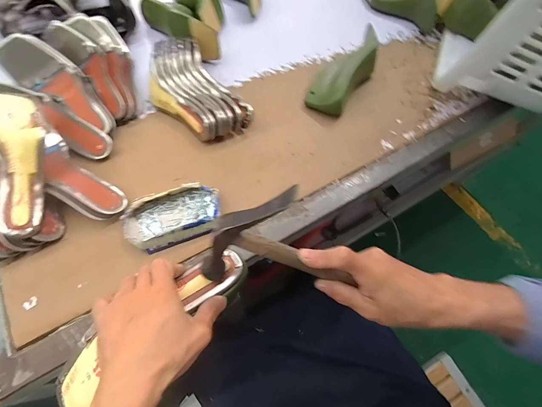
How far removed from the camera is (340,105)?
1.708ft

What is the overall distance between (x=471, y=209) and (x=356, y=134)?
3.702 feet

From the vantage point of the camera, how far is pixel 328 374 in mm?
499

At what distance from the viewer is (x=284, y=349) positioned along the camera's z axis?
0.551m

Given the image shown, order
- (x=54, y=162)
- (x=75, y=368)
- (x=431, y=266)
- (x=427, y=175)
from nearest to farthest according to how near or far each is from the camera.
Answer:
1. (x=75, y=368)
2. (x=54, y=162)
3. (x=427, y=175)
4. (x=431, y=266)

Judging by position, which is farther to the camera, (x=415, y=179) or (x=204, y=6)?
(x=415, y=179)

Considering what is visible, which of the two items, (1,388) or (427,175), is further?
(427,175)

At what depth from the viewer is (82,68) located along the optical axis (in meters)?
0.538

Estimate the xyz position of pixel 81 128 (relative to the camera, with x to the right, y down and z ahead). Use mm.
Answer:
(-310, -122, 468)

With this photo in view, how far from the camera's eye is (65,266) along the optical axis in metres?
0.391

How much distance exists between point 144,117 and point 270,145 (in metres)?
0.237

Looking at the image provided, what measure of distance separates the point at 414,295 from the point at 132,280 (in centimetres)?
28.2

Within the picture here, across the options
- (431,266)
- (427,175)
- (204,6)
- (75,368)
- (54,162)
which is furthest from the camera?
(431,266)

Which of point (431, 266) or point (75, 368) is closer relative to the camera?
point (75, 368)

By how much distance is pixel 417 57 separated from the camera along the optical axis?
646 mm

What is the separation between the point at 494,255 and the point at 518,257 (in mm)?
141

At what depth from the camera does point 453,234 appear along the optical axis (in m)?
1.185

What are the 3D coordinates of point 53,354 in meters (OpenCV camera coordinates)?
(-0.260, 0.180, 0.343)

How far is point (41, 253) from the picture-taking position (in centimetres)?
40.0

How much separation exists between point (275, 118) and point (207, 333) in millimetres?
384

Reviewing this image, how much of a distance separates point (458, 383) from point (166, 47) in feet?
2.839

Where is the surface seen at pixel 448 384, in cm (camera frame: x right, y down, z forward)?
(36.5, 37.1, 59.0)

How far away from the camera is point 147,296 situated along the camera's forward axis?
276mm
